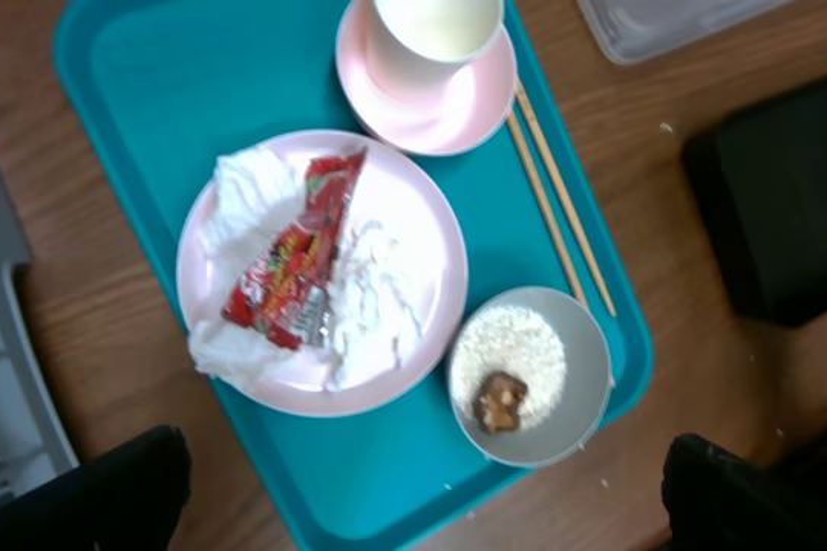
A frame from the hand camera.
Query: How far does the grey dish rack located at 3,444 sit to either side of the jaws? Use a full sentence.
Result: I need to move sideways to line up with the grey dish rack located at 3,444, and the move is 20.3 centimeters left.
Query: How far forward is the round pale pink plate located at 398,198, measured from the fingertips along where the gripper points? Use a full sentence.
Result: The fingertips would draw even with the round pale pink plate located at 398,198 after a forward move of 26.5 centimeters.
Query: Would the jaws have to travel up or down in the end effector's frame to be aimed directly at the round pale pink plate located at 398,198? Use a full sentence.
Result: In the gripper's frame, pointing straight at the round pale pink plate located at 398,198 requires the gripper to move down.
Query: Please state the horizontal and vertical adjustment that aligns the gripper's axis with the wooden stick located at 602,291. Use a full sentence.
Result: Aligning the claw with the wooden stick located at 602,291 in the tool frame takes 13.9 centimeters right and 11.3 centimeters down.
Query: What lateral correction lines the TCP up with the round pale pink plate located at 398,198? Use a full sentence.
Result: In the left-right direction, the round pale pink plate located at 398,198 is displaced from the claw by 2.0 centimeters left.
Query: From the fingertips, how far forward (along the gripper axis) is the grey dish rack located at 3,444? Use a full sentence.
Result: The remaining forward travel before the fingers are even with the grey dish rack located at 3,444 is 10.6 centimeters.
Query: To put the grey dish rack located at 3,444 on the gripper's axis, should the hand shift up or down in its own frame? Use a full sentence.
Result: To aim directly at the grey dish rack located at 3,444, the end effector must shift, in its own frame, down.
